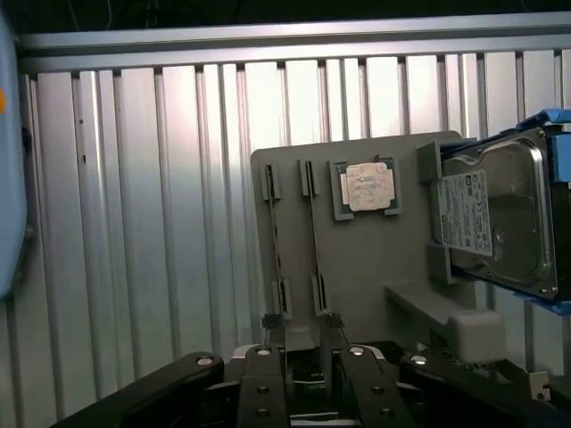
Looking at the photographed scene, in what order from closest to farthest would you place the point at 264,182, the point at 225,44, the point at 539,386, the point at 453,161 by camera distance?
the point at 539,386, the point at 453,161, the point at 264,182, the point at 225,44

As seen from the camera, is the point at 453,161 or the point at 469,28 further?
the point at 469,28

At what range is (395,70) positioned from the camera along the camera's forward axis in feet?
1.13

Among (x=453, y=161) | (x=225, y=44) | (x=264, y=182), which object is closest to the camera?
(x=453, y=161)

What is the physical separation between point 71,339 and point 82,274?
0.211 feet

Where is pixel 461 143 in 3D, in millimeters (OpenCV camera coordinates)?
(152, -64, 299)

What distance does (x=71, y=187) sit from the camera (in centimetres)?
33.8

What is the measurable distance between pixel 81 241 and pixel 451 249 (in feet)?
1.13

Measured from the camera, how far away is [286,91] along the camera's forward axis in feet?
1.13

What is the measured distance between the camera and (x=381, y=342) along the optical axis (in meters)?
0.32

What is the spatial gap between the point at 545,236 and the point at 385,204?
14.2cm

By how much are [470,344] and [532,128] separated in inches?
5.22

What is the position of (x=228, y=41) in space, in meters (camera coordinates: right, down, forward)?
(-0.054, -0.173, 0.340)

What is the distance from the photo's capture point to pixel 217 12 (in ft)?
3.68

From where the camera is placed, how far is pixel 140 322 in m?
0.34

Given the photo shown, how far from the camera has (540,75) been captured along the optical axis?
35.0 cm

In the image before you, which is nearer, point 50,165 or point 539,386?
point 539,386

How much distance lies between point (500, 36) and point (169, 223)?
0.38 meters

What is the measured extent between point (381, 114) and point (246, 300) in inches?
8.85

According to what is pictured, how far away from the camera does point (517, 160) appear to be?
21.2 cm

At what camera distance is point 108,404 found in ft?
0.26

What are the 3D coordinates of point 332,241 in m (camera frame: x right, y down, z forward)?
(0.046, 0.022, 0.338)

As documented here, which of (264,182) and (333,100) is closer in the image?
(264,182)
